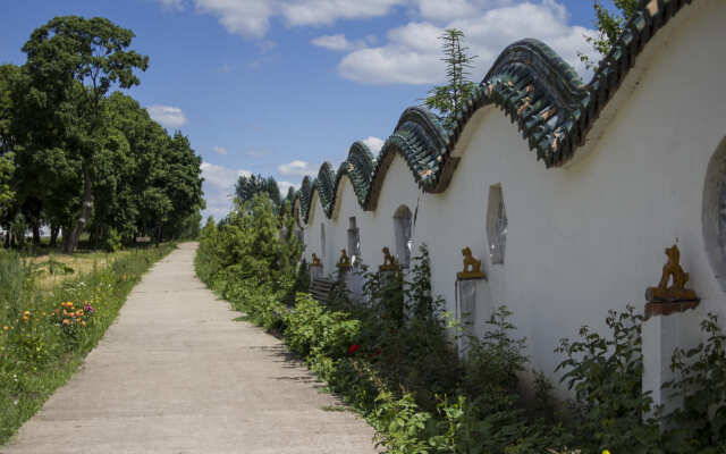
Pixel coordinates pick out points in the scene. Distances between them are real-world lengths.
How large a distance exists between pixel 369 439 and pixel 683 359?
2.71 meters

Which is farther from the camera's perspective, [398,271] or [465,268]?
[398,271]

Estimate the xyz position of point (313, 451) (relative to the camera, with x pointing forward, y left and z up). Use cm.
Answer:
(548, 40, -182)

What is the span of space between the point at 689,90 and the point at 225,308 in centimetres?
1526

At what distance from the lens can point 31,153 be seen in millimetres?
36312

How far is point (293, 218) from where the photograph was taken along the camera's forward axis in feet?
72.6

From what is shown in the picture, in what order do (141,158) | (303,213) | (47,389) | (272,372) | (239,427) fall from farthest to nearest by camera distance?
(141,158), (303,213), (272,372), (47,389), (239,427)

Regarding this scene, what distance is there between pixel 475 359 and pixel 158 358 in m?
5.61

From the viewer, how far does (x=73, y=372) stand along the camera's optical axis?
8953mm

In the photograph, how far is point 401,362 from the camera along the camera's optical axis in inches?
308

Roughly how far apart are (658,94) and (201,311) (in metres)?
14.4

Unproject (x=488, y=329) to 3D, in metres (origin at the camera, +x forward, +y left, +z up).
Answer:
(7.44, -1.38, -1.13)

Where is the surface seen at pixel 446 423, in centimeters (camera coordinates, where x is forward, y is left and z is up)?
(540, -67, -157)

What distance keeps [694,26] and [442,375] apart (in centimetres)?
414

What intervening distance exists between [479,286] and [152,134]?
160 feet

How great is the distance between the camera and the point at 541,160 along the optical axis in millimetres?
6164

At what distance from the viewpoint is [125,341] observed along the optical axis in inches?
474

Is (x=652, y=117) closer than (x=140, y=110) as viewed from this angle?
Yes

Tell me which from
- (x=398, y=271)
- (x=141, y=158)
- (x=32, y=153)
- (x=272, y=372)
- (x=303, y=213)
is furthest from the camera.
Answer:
(x=141, y=158)

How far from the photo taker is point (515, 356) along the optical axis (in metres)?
6.39

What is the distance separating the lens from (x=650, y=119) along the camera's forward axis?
450cm

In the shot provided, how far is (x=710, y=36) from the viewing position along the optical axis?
12.6 feet

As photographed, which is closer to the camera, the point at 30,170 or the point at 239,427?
the point at 239,427
